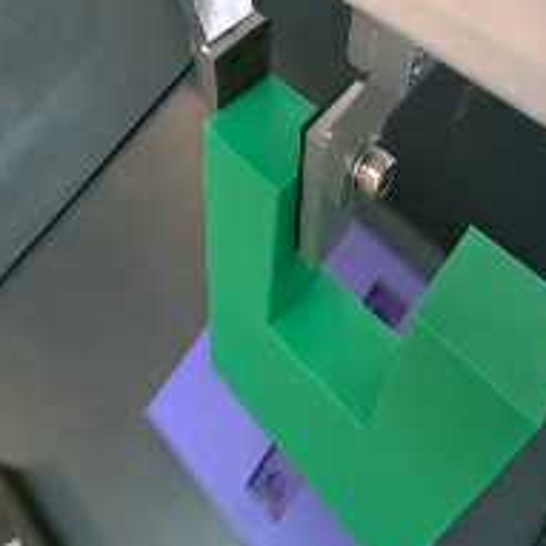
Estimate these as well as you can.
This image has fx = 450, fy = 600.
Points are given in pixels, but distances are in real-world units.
Operator: How far is the spot at (41,470) away from the spot at (344,38)? No need to be exact. Tell me briefly.
Robot: Around 17 in.
Operator: The spot at (544,398) is how far from the spot at (347,172)? No need to be exact. Tell me briefly.
Robot: About 2 in apart.
Operator: how far away is the spot at (347,172) from the camera in this shot
No need to be exact. Answer in a sentence.
Robot: It's 4 in away.
Operator: Is the spot at (544,398) farther from the camera than the spot at (41,470), or is it the other way around? Answer in a sentence.
Robot: My answer is the spot at (41,470).
Operator: The spot at (424,10) or the spot at (344,38), farther from camera? Tell me briefly.
Robot: The spot at (344,38), I'd say.
